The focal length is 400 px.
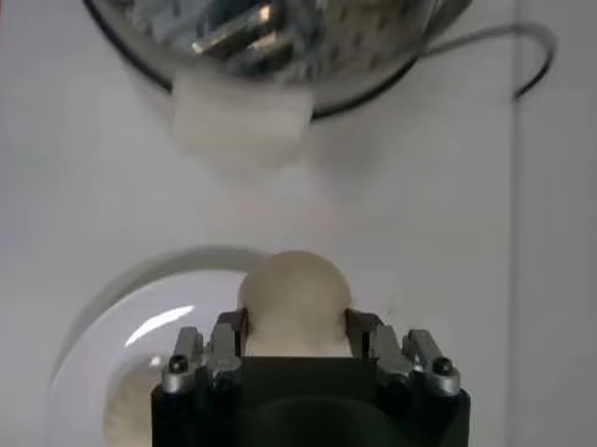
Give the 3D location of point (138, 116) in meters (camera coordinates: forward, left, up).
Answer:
(0.436, 0.180, 0.120)

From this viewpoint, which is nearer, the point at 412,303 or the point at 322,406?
the point at 322,406

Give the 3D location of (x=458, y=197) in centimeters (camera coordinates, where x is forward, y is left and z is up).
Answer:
(50.3, -19.8, 3.2)

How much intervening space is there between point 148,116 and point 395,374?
1.300ft

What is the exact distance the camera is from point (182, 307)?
41.2 cm

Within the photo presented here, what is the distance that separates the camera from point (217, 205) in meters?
0.444

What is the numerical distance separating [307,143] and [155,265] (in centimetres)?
22.2

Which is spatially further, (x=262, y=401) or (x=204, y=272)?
(x=204, y=272)

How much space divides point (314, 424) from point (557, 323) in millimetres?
501

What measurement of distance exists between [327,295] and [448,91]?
392 mm

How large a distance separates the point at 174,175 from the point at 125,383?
226mm

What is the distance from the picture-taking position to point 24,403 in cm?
38.8

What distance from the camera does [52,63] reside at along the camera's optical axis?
42.3 cm

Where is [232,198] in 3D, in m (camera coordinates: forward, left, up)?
(0.448, 0.075, 0.028)

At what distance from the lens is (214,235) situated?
0.441m

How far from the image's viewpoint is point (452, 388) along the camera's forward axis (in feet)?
0.484

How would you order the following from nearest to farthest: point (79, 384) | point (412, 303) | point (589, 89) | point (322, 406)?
point (322, 406)
point (79, 384)
point (412, 303)
point (589, 89)

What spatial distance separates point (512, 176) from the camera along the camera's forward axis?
1.687ft

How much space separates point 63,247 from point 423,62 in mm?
479

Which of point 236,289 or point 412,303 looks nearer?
point 236,289

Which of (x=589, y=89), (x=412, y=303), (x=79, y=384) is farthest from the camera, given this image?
(x=589, y=89)

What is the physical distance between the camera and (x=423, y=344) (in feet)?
0.570

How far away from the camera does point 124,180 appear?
16.81 inches
